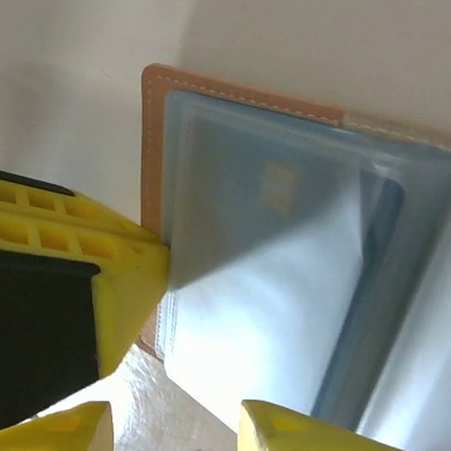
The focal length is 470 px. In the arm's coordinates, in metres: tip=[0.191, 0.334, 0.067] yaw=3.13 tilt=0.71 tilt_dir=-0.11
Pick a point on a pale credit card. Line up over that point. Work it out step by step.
Pale credit card: pixel (268, 238)
Going straight down, the gripper lands at: (279, 338)
Error right in the image ≈ -0.005 m
Error up in the image ≈ 0.027 m
Image right, in the arm's axes = (cos(yaw), sin(yaw)) = (cos(3.13), sin(3.13)) = (-1.000, 0.012)
Image up, in the arm's axes = (-sin(yaw), cos(yaw)) = (-0.012, -1.000)
Move = error right * image right + error up * image up = -0.005 * (-1.000, 0.012) + 0.027 * (-0.012, -1.000) = (0.005, -0.027) m
Goal = tip + move = (0.191, 0.334) + (0.005, -0.027) = (0.196, 0.307) m
Distance to move = sqrt(0.005^2 + (-0.027)^2) = 0.027 m
Lined up to begin with (within 0.02 m)? 0.027 >= 0.02, so no
